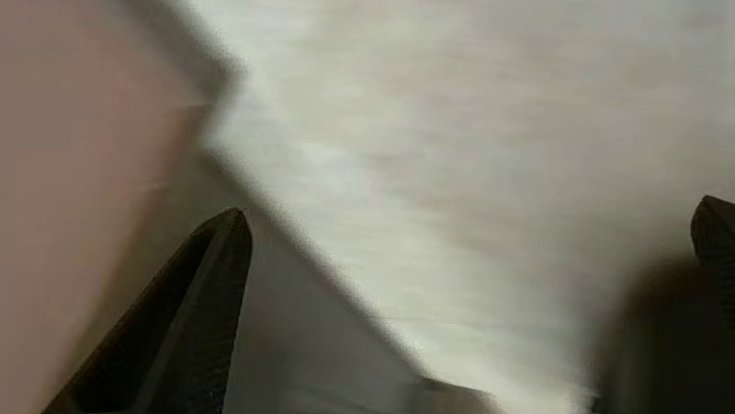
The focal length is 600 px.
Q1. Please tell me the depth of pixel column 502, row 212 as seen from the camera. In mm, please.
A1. about 490 mm

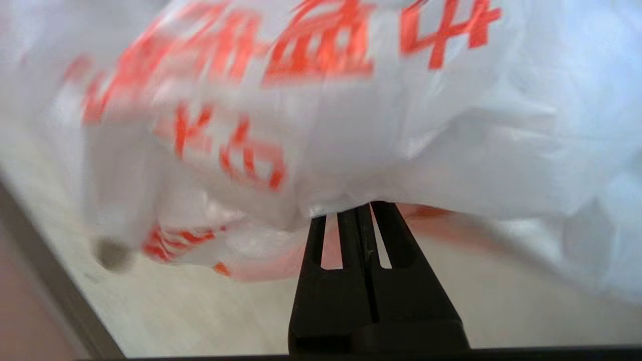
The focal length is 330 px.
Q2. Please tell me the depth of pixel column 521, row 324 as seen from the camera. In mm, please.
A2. about 360 mm

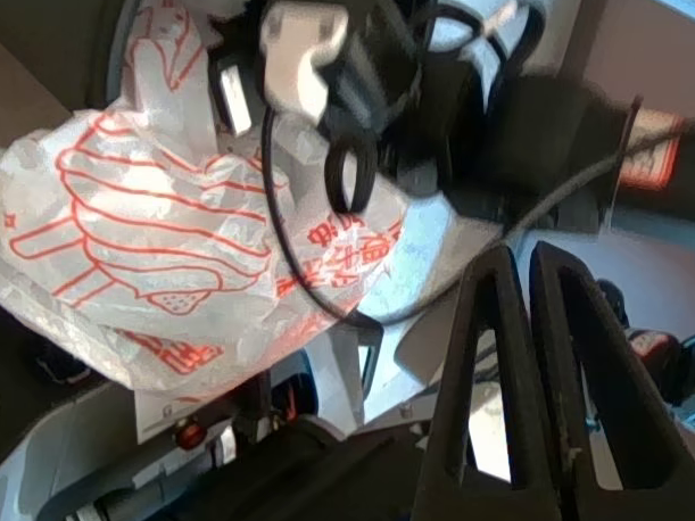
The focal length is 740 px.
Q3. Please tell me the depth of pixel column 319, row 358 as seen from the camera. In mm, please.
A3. about 728 mm

